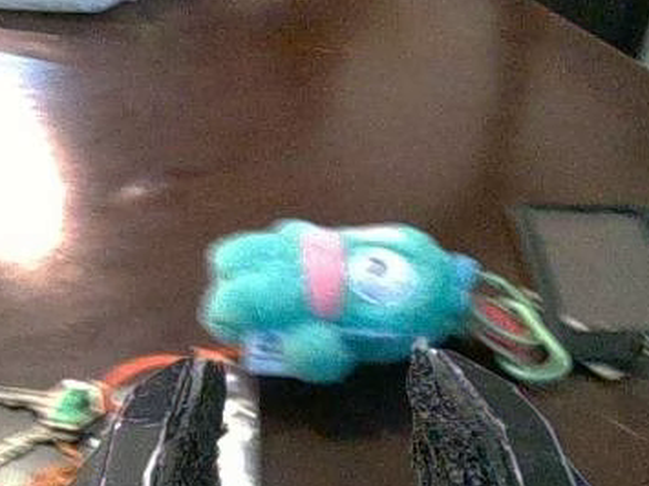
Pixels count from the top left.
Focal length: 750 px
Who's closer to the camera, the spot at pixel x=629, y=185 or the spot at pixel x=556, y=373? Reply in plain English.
Checking the spot at pixel x=629, y=185 against the spot at pixel x=556, y=373, the one with less depth is the spot at pixel x=556, y=373.
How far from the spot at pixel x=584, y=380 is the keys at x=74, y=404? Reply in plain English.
Going straight from the keys at x=74, y=404 to the spot at pixel x=584, y=380 covers 19.3 centimetres.
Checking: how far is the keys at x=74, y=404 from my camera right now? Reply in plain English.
From where the picture was taken, the keys at x=74, y=404 is about 26.2 centimetres away.
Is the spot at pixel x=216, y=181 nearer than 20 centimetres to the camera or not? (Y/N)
N
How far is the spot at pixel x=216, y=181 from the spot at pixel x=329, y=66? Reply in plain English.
The spot at pixel x=329, y=66 lies at a distance from the spot at pixel x=216, y=181 of about 14.5 centimetres.
